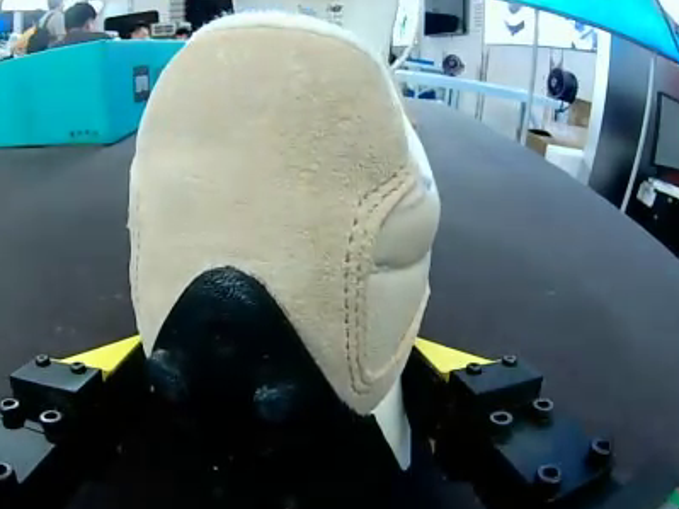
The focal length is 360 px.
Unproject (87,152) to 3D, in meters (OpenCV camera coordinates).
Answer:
(-0.307, -0.120, 0.350)

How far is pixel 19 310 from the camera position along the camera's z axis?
0.424 feet

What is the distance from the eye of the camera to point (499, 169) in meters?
0.417

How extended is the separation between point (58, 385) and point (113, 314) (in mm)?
102

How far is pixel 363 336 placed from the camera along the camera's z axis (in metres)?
0.068

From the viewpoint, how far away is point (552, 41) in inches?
107.47

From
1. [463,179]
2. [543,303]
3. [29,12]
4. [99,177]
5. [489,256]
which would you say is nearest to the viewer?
[543,303]

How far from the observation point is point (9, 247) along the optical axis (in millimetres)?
168

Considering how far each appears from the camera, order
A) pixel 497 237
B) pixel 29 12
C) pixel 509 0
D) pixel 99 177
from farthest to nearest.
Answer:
pixel 29 12, pixel 509 0, pixel 99 177, pixel 497 237

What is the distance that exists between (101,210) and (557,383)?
31.5 centimetres

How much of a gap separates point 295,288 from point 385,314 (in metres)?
0.021

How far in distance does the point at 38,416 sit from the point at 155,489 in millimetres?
49

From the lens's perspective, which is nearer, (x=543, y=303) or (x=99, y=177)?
(x=543, y=303)

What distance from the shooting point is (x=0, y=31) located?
2.947 meters

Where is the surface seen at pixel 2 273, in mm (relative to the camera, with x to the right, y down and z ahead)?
(-201, 20, 147)

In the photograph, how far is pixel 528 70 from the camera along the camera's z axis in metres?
3.331

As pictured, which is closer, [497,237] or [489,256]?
[489,256]

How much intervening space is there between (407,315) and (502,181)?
14.20 inches

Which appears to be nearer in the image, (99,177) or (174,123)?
(174,123)

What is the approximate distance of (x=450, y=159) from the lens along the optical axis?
0.431 m

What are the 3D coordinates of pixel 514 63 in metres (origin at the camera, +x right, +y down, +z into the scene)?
(2.238, -2.170, 3.556)

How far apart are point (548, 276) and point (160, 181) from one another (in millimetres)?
239

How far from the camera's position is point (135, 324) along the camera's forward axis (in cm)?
14.5
